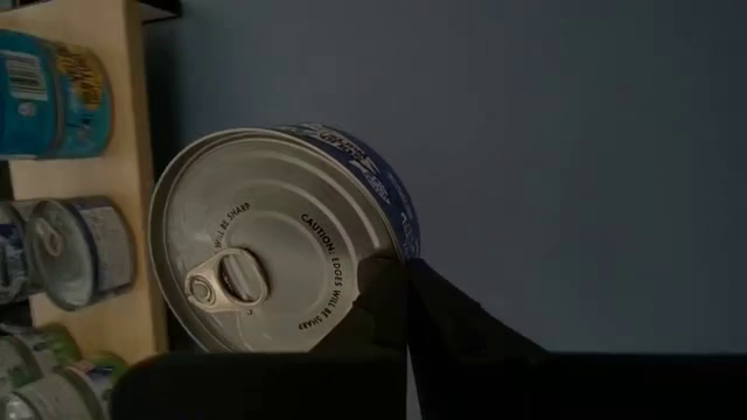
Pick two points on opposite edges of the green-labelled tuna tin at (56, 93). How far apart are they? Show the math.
Actual size ≈ 7.6 cm
Edges: (56, 42), (56, 158)
Apparent size = 158 - 42 = 116 px
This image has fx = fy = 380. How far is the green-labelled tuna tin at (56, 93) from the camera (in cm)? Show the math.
Distance = focal length × actual size / apparent size = 380 × 7.6 / 116 = 24.9 cm
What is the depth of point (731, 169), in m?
0.160
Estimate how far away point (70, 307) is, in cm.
28.2
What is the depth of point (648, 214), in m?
0.176
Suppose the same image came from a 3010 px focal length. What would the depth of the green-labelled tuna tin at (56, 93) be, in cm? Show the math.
Distance = focal length × actual size / apparent size = 3010 × 7.6 / 116 = 197.2 cm
